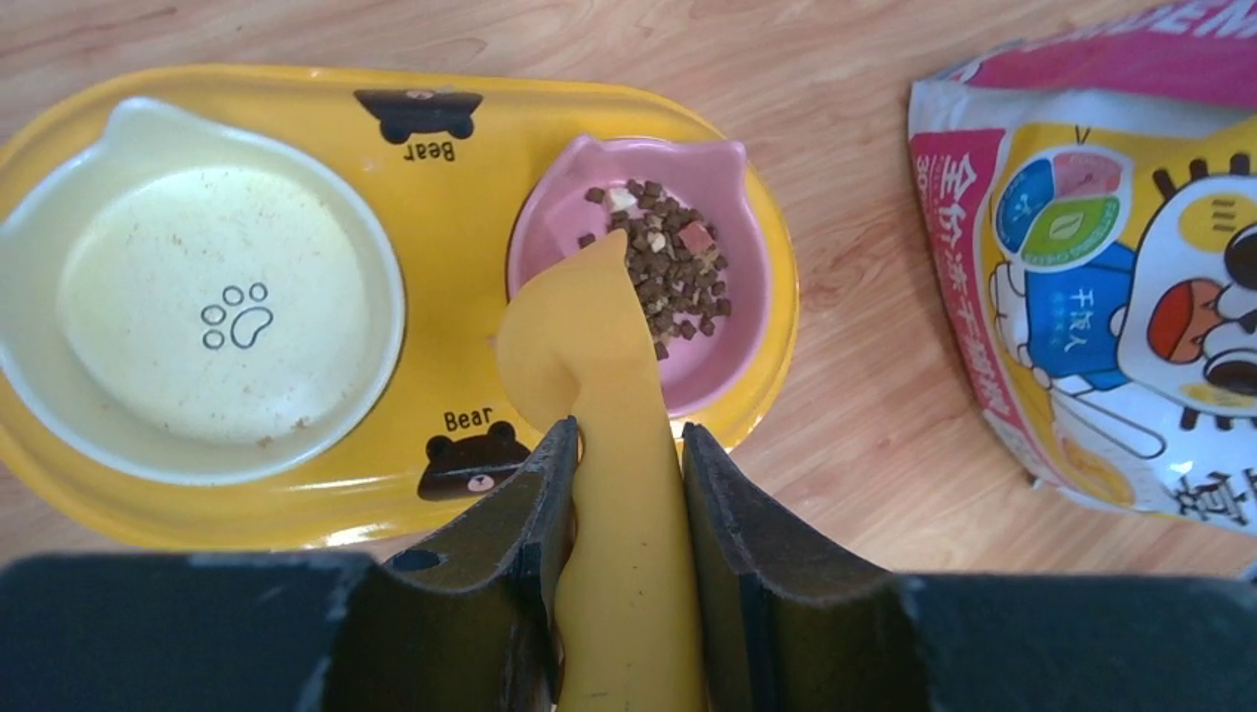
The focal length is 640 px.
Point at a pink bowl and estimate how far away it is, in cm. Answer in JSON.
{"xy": [700, 169], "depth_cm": 30.0}
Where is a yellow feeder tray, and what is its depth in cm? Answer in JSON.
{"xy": [442, 166], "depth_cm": 26.5}
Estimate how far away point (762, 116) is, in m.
0.363
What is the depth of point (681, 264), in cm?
32.1
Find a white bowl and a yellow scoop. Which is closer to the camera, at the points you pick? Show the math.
White bowl: at (202, 300), depth ≈ 24.5 cm
Yellow scoop: at (578, 370), depth ≈ 16.0 cm
Depths: 16.0 < 24.5
Answer: yellow scoop
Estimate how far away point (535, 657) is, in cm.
7.3
